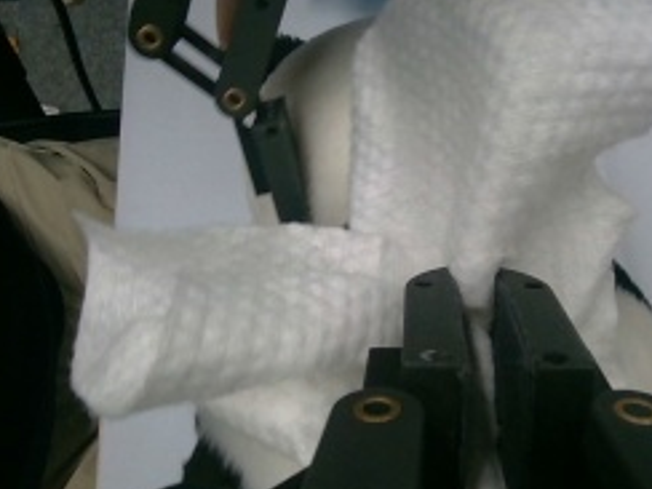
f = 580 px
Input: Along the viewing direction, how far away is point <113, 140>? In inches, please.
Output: 18.3 in
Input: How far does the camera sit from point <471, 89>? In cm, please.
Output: 9.4 cm
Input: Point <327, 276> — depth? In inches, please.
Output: 4.4 in
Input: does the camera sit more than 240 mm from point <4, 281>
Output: yes
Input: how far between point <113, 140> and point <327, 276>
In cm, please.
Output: 39.4 cm
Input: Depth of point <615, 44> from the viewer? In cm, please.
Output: 8.5 cm
